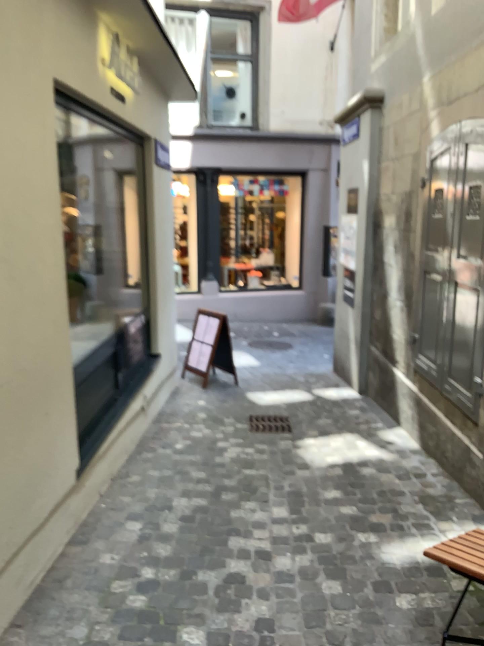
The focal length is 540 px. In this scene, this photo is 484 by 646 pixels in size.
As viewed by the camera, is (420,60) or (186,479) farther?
(420,60)

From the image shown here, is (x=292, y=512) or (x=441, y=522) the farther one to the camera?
(x=292, y=512)

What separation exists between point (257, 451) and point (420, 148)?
2.52 m

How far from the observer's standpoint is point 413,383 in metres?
4.07

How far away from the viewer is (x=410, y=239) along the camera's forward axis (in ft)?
13.6

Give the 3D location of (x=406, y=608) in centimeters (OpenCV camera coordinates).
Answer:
(66, 116, 220)

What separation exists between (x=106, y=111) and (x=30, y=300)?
1.54m

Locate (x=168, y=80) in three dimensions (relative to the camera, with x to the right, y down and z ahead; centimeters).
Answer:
(-62, -201, 454)

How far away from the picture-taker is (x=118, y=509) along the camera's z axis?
119 inches

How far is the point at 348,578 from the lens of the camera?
7.95ft

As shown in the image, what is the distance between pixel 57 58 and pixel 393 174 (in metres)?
3.07

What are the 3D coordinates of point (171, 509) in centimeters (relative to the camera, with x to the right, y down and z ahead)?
(-40, 106, 306)

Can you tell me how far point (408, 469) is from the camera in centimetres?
359

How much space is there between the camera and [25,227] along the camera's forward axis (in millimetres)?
2178

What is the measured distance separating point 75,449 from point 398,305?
285 centimetres

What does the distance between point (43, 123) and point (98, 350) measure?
1734mm

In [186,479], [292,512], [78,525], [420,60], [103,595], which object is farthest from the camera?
[420,60]

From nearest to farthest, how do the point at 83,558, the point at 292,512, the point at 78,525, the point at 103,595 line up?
the point at 103,595 < the point at 83,558 < the point at 78,525 < the point at 292,512

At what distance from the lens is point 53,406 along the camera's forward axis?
2443 millimetres

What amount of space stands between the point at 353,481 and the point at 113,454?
5.12 feet

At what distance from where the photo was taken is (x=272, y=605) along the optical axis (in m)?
2.24

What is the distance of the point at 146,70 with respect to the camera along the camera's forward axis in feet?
13.7

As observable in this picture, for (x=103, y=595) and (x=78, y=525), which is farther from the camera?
(x=78, y=525)
